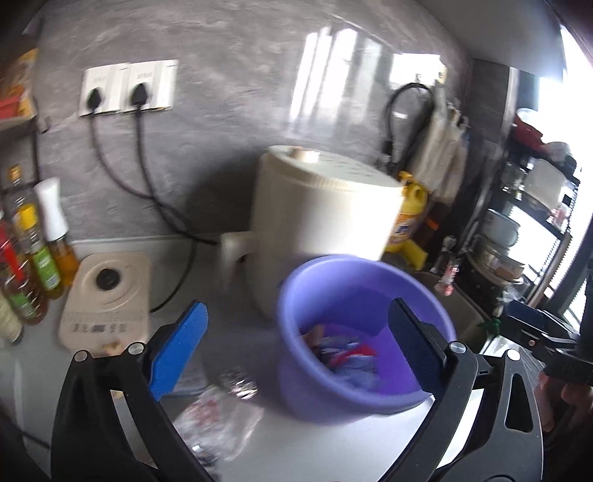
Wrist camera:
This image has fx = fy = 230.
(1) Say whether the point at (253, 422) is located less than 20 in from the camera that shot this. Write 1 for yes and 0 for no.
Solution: 1
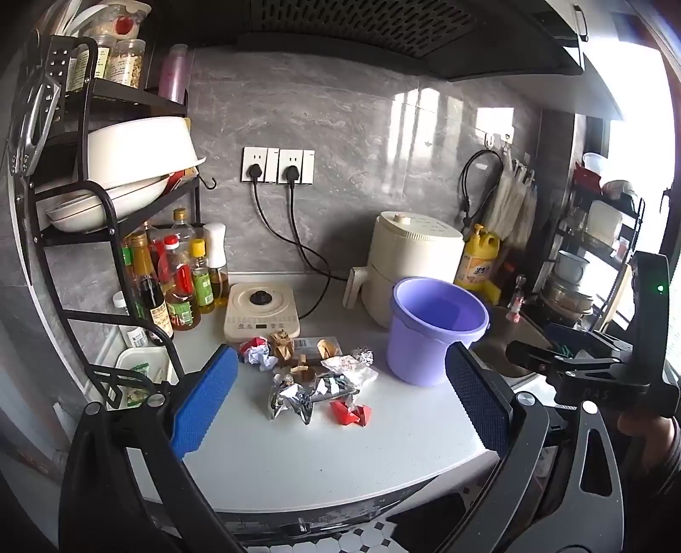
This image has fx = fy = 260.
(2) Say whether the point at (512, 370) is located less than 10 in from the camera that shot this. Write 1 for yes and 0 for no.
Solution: 0
